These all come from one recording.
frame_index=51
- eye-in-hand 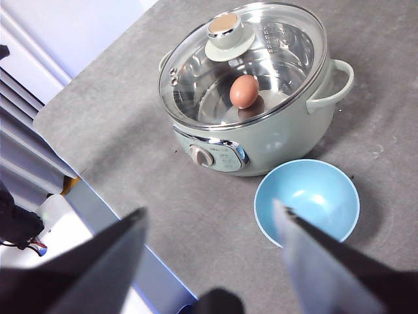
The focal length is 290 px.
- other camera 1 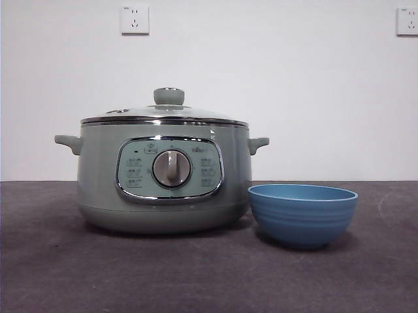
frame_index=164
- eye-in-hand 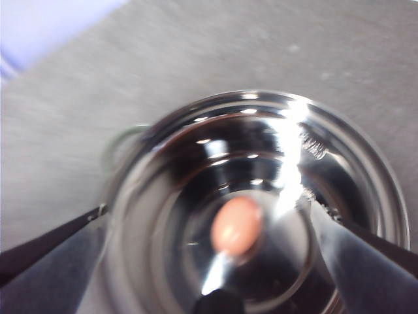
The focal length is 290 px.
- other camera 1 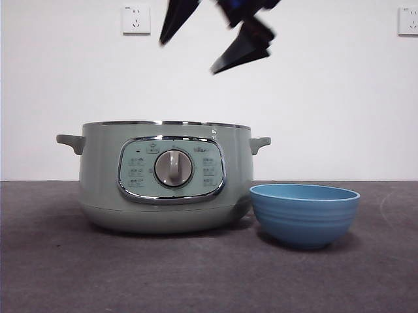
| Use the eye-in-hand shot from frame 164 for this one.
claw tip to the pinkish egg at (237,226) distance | 143 mm |
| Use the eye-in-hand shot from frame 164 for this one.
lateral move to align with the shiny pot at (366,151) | 118 mm right |
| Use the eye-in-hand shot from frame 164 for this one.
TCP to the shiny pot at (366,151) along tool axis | 98 mm |
